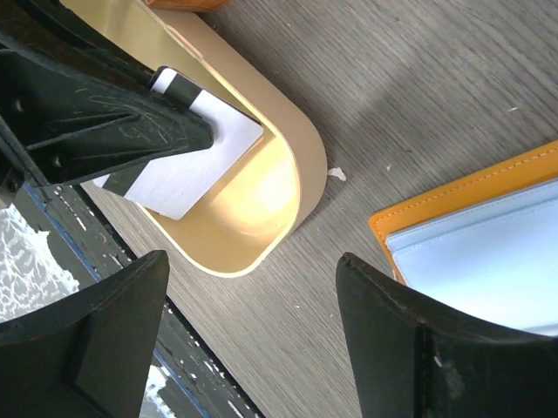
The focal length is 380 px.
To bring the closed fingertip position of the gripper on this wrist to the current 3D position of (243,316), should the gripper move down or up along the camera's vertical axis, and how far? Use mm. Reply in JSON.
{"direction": "down", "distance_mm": 60}

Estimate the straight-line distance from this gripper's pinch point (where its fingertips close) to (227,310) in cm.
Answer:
15.0

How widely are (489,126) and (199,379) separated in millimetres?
302

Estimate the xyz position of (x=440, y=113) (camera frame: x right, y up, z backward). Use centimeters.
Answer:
(7.1, 4.2, -17.1)

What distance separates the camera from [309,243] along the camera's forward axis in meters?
0.228

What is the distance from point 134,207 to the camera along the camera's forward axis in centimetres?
29.7

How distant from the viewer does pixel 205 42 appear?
185mm

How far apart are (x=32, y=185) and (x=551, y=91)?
22.1cm

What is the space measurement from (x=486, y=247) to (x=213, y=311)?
0.199m

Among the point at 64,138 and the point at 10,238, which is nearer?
the point at 64,138

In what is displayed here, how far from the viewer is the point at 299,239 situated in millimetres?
231

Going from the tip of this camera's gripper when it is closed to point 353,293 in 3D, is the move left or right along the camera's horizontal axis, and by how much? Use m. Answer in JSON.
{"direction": "right", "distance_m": 0.036}

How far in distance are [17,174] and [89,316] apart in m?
0.114

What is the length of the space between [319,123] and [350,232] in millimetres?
63

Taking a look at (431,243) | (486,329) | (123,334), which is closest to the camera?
(486,329)

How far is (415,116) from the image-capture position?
17.7 centimetres

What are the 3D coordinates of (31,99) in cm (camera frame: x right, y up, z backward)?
(-10.1, 4.5, -14.8)

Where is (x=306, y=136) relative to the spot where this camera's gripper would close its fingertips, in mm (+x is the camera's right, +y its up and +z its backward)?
(25, 55, -36)

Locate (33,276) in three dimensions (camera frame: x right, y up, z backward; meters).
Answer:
(-0.291, -0.080, -0.426)

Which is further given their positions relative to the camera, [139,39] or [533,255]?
[139,39]

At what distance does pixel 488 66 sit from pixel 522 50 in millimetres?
12

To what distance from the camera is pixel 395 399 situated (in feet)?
0.290

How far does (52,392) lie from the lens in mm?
64

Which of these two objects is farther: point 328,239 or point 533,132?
point 328,239

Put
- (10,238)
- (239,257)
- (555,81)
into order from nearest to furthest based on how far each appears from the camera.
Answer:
(555,81)
(239,257)
(10,238)

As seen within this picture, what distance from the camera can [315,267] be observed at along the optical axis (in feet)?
0.762

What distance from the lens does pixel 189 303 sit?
30.5cm
